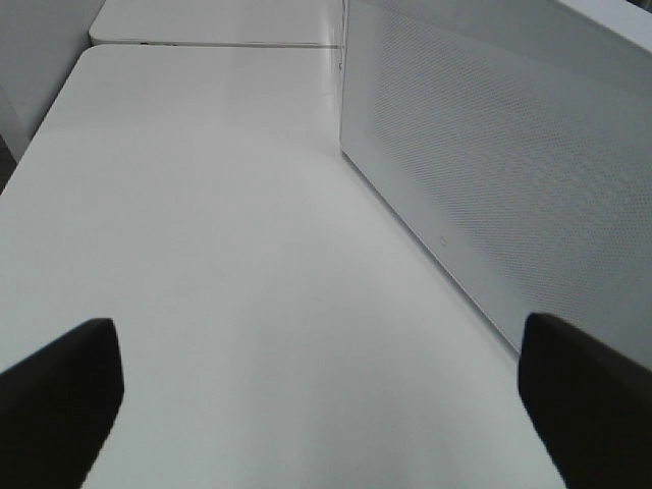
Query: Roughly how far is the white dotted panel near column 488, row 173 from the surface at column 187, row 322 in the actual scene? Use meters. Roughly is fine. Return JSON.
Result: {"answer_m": 0.25}
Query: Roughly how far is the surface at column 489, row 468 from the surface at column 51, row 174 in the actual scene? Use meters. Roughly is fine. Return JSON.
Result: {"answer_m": 0.48}
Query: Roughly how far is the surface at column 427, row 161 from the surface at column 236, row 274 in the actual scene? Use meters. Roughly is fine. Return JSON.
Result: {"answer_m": 0.19}
